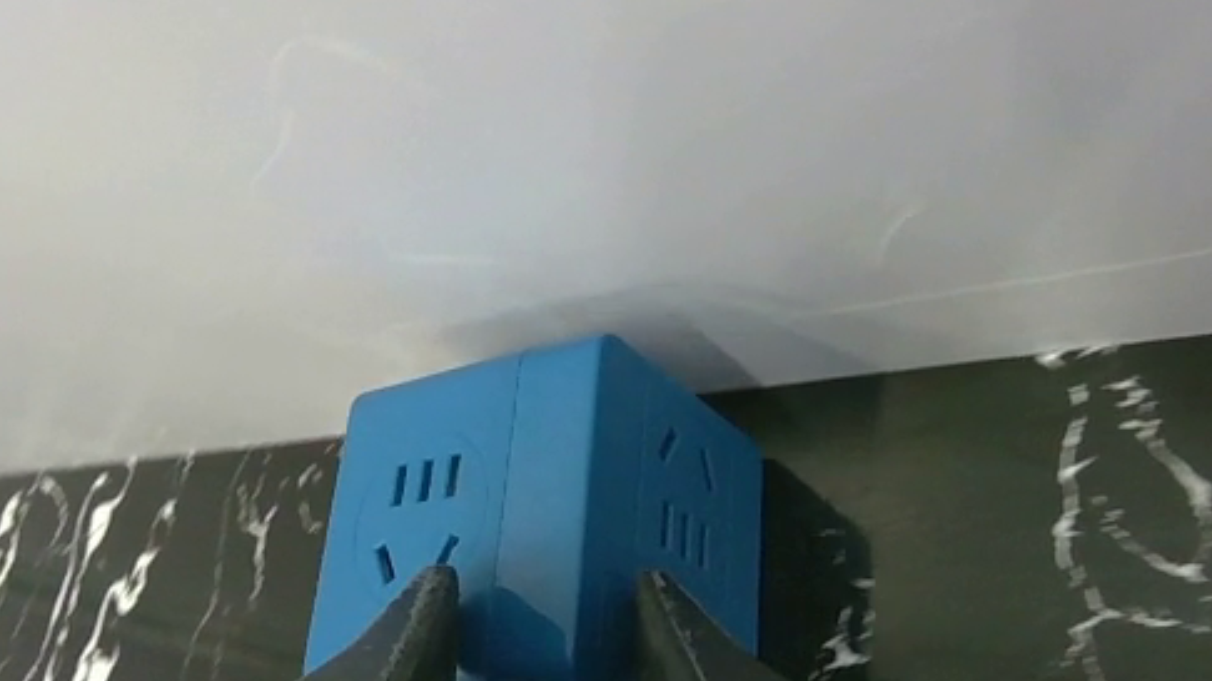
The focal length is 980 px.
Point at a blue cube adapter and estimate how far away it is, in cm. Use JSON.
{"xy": [559, 470], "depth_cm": 14.6}
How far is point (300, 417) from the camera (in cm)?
28.1
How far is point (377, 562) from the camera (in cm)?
16.3
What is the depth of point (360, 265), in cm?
18.8
